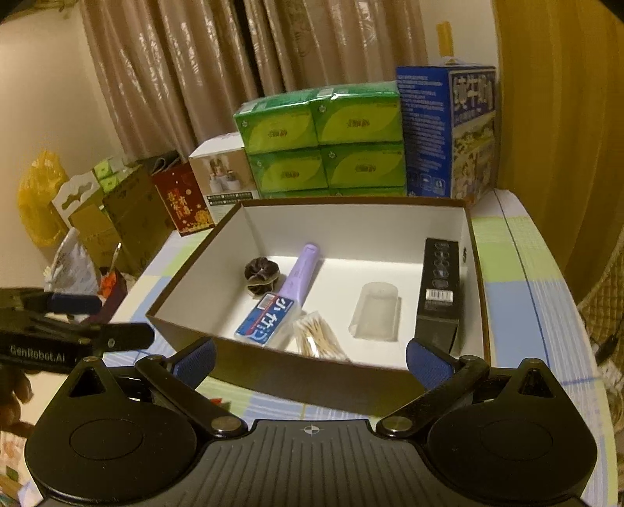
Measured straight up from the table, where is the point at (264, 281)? 3.0 centimetres.
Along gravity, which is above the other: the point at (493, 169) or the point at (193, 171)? The point at (193, 171).
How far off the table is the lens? 30.8 centimetres.
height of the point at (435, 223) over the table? 7.9 centimetres.
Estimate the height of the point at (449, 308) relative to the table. 8.0 centimetres.
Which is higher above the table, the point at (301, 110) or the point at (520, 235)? The point at (301, 110).
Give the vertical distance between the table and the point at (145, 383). 24.3 centimetres.
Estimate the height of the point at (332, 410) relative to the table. 0.0 centimetres.
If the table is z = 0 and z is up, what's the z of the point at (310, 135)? 17.8 centimetres.
